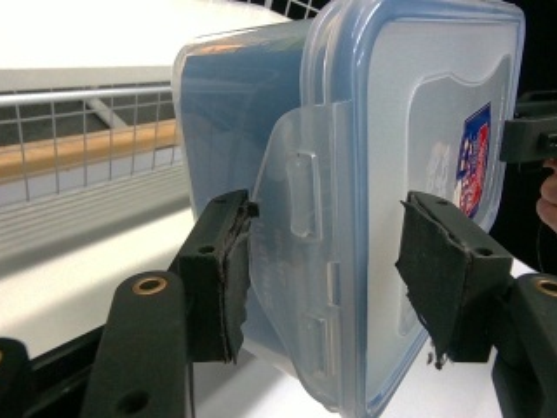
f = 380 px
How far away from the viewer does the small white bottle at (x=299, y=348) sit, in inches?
not in the image
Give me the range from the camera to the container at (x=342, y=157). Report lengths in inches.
3.5 inches
